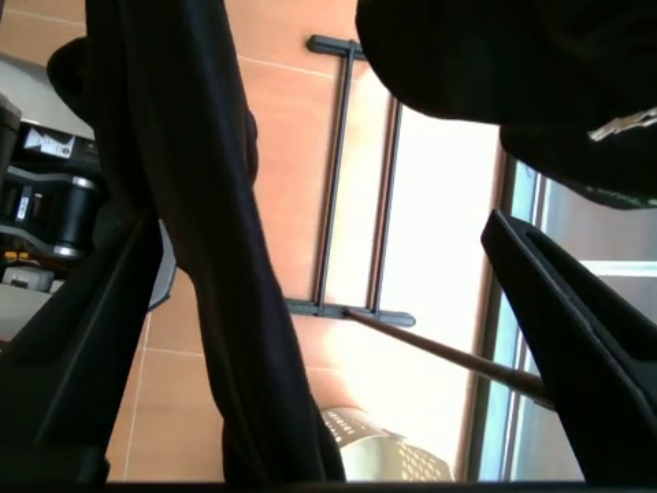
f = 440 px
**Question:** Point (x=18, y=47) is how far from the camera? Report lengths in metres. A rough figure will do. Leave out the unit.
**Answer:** 1.09

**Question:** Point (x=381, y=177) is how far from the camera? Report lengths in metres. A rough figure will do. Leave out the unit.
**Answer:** 1.27

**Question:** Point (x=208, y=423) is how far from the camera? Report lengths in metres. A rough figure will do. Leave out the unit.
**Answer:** 1.19

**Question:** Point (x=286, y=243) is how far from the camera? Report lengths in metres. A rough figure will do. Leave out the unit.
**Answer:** 1.23

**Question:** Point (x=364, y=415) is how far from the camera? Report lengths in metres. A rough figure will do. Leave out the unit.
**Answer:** 1.21

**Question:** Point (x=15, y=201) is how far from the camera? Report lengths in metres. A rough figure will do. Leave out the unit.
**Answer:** 0.83

